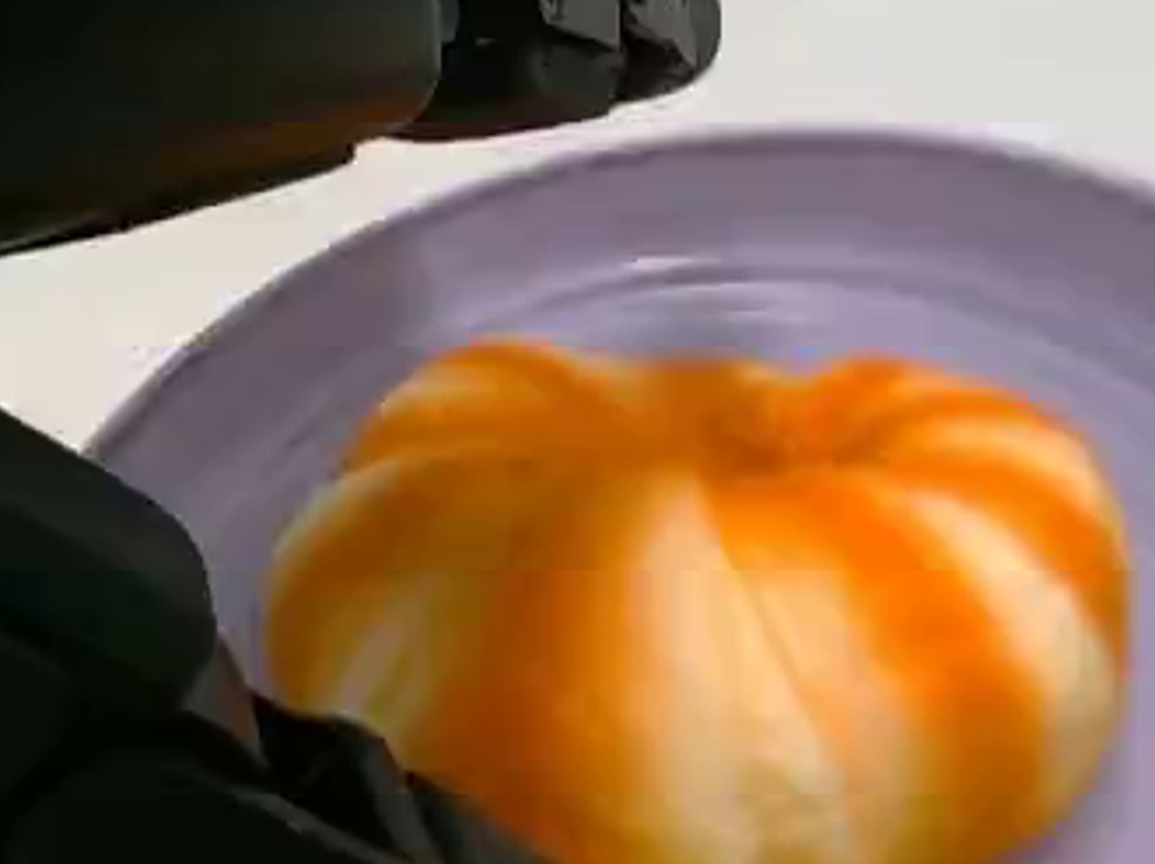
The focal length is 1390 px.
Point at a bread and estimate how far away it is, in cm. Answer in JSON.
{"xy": [722, 648], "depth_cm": 13.7}
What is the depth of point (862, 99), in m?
0.26
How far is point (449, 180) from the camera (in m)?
0.28
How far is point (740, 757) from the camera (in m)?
0.13
